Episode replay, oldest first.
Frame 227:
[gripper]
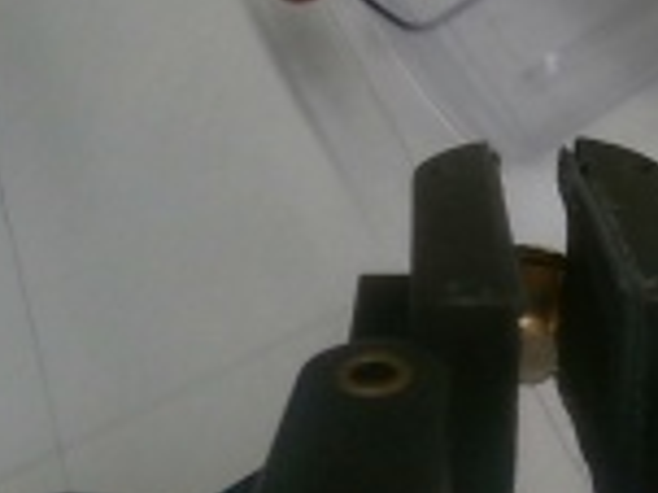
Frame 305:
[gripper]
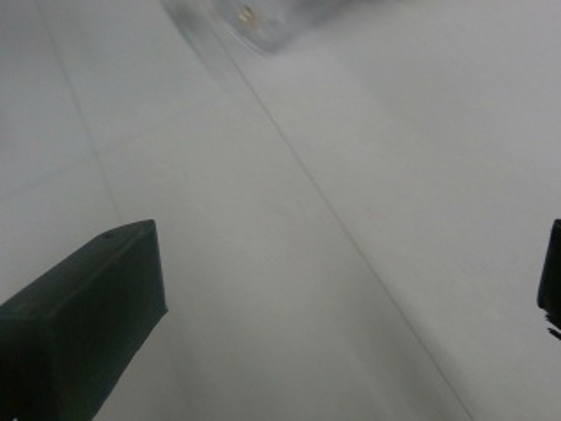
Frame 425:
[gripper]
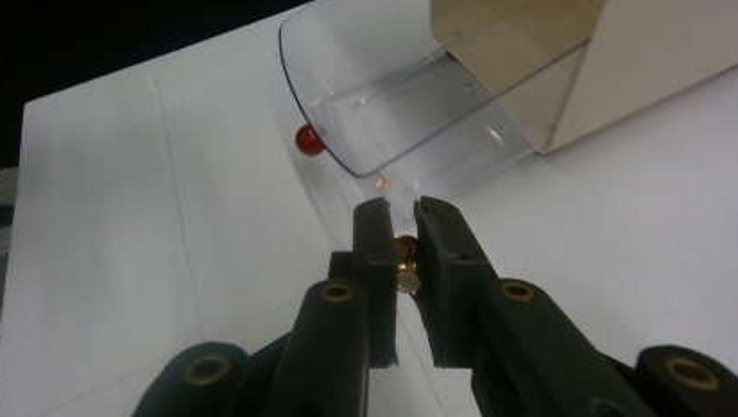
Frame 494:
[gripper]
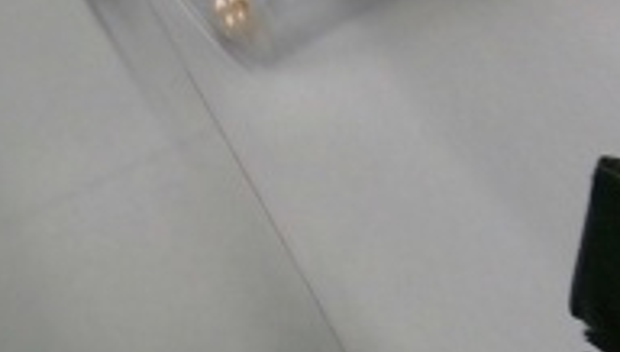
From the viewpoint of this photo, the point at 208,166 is 7.8 in away.
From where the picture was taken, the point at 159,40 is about 8.5 in away.
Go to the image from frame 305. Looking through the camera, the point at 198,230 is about 7.4 in away.
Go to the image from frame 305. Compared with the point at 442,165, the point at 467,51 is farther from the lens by 1.1 in.
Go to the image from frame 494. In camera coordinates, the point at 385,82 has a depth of 8.4 in.
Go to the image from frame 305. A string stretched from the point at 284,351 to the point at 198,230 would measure 2.8 in.
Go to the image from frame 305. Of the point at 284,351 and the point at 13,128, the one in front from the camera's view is the point at 284,351.
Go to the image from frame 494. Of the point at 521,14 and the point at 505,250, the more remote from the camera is the point at 521,14.
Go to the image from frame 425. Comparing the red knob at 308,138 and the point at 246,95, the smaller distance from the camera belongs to the red knob at 308,138.
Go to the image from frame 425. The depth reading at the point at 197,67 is 11.9 in.
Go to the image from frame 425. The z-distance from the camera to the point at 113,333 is 7.8 in.
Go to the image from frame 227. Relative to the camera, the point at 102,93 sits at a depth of 9.8 in.
